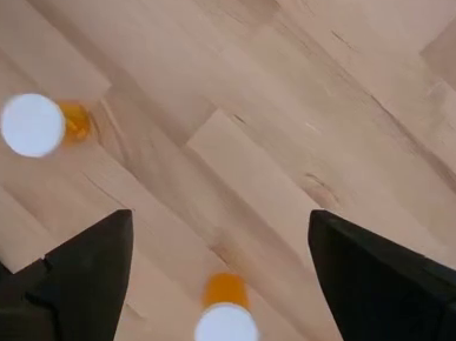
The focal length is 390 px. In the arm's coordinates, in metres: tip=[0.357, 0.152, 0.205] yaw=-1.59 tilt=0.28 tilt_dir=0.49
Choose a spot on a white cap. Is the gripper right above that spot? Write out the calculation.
White cap: at (228, 334)
Going straight down, the gripper lands at: (237, 150)
Gap right in the picture ~ -0.003 m
Gap up in the picture ~ -0.125 m
Picture right, in the arm's axes = (cos(yaw), sin(yaw)) = (cos(-1.59), sin(-1.59)) = (-0.019, -1.000)
Picture up, in the arm's axes = (-sin(yaw), cos(yaw)) = (1.000, -0.019)
Move = gap right * picture right + gap up * picture up = -0.003 * (-0.019, -1.000) + (-0.125) * (1.000, -0.019) = (-0.125, 0.005) m
New position = tip + move = (0.357, 0.152) + (-0.125, 0.005) = (0.232, 0.157) m
Length of the move = sqrt((-0.125)**2 + 0.005**2) = 0.125 m
Lined up (within 0.02 m)? 0.125 >= 0.02, so no
